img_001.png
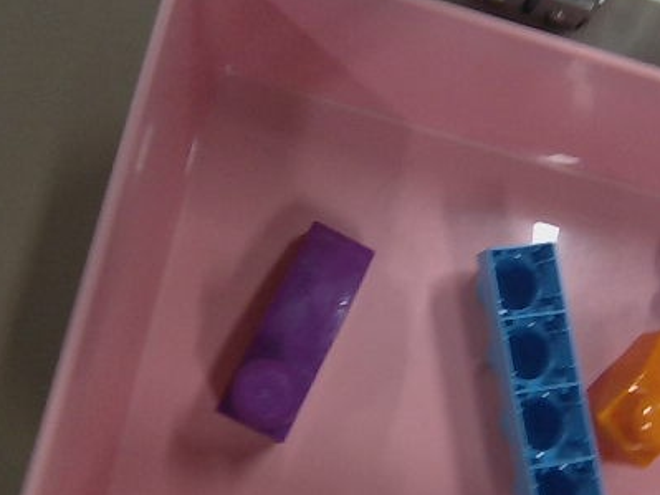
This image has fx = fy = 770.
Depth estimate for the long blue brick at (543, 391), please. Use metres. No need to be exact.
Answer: Estimated at 0.33 m.
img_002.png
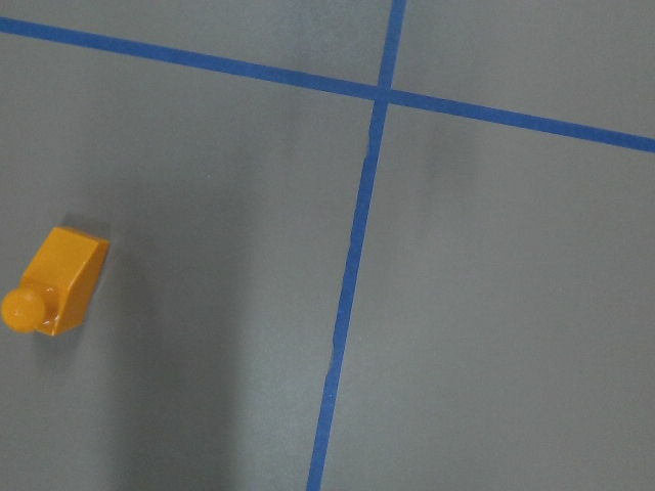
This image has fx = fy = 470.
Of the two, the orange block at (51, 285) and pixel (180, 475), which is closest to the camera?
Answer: The orange block at (51, 285) is closest.
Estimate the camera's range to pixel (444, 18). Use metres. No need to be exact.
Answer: That's 0.34 m.
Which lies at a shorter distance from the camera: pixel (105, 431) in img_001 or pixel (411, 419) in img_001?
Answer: Pixel (105, 431) in img_001 sits closer.
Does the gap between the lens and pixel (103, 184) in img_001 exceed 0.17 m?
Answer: Yes.
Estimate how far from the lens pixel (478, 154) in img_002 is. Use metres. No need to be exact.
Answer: Around 0.34 m.
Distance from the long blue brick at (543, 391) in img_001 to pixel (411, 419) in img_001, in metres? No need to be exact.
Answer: The distance is about 0.06 m.
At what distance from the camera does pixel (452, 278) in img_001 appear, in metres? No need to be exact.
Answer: 0.38 m, roughly.
